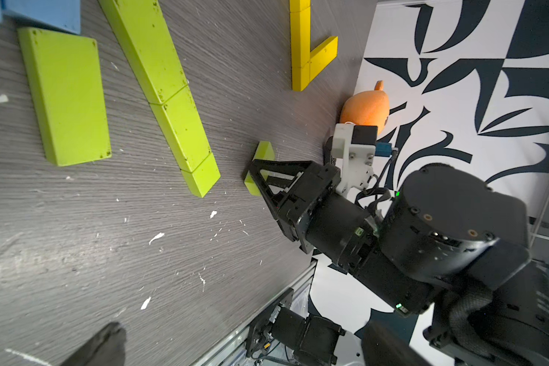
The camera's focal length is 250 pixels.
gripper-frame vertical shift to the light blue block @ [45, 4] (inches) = 4.3 up
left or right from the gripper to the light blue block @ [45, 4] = left
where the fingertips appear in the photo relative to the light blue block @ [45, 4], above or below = below
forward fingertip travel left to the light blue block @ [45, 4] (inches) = 2.9
